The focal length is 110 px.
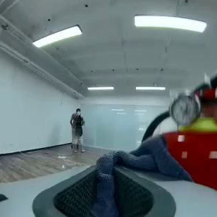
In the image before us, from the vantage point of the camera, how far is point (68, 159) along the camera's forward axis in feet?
9.709

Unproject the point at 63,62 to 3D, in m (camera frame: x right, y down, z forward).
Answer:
(-1.865, -1.924, 4.033)

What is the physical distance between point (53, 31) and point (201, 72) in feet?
15.862

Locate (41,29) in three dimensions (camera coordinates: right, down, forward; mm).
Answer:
(-1864, -2230, 2312)

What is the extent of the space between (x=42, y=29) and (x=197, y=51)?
465.4cm

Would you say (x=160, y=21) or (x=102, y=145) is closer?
(x=160, y=21)

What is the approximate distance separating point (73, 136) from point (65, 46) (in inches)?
130.50

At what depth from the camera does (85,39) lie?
2.900 metres

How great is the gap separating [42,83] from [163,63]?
458.6cm

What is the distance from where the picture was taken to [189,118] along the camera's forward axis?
0.091 metres

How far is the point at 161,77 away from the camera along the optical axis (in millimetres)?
4490

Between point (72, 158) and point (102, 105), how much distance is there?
3.092 m

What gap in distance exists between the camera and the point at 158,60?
3552 mm

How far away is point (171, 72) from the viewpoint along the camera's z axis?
4.026 m

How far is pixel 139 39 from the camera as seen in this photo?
275.0 centimetres

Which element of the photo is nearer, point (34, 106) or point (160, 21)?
point (160, 21)

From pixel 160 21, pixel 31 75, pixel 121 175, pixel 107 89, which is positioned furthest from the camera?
pixel 107 89

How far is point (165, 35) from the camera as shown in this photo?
244.2cm

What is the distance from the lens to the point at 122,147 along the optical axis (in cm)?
478.4

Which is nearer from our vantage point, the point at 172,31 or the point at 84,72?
the point at 172,31

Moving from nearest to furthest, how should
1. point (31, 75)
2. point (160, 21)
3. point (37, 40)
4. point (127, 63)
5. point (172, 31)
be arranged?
1. point (160, 21)
2. point (37, 40)
3. point (172, 31)
4. point (31, 75)
5. point (127, 63)

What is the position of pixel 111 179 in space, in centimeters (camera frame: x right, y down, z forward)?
(0.3, 7.1, 9.2)

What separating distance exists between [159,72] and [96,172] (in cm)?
491.7
